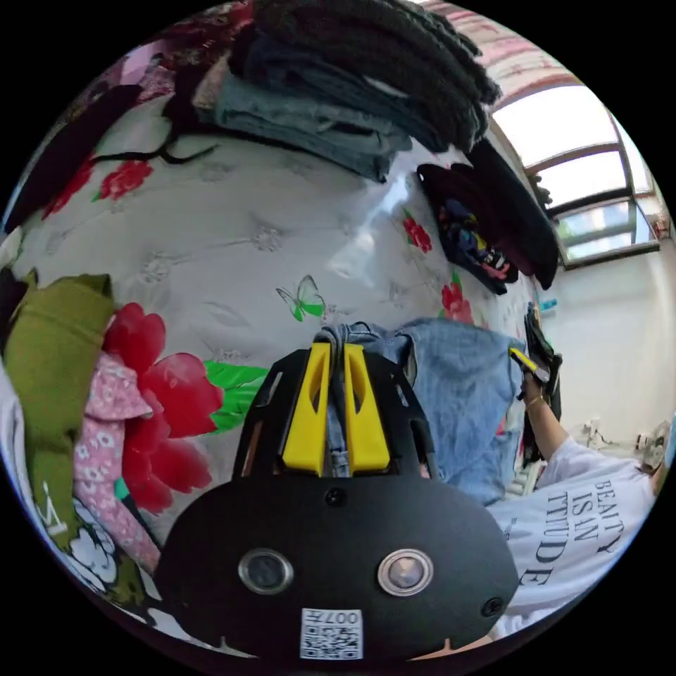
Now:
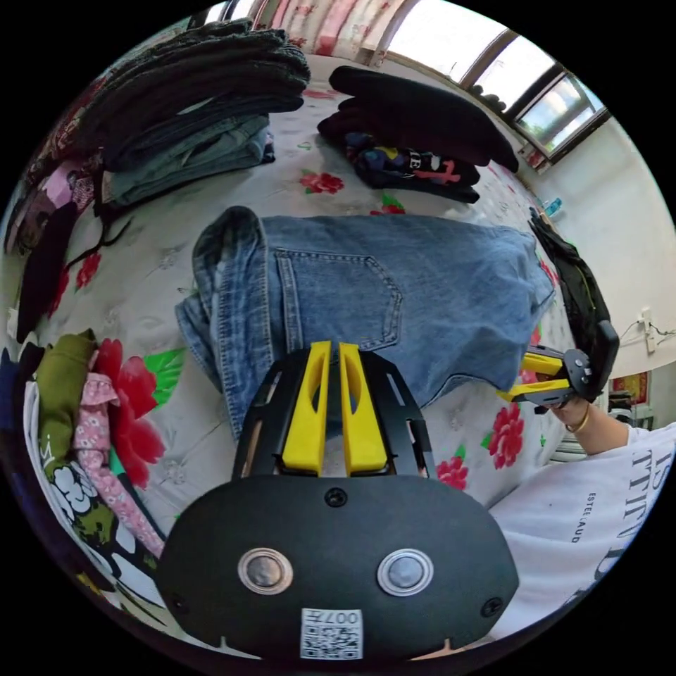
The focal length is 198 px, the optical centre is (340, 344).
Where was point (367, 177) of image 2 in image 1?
[449, 249]
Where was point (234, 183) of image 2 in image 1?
[348, 186]
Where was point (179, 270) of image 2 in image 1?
[282, 264]
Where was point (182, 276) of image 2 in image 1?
[284, 274]
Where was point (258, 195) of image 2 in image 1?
[370, 218]
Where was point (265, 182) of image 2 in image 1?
[377, 206]
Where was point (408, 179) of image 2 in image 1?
[475, 266]
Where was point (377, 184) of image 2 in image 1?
[454, 259]
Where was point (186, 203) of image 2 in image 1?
[297, 177]
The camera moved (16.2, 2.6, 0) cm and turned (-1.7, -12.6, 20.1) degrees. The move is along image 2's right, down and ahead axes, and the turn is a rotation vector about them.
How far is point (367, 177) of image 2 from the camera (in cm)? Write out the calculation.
Same point in image 1: (449, 249)
Lens distortion: too large to triangulate
Depth by eye ≈ 28.9 cm
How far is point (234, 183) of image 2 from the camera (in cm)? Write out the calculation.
Same point in image 1: (348, 186)
Lens distortion: too large to triangulate
Depth by eye ≈ 24.0 cm
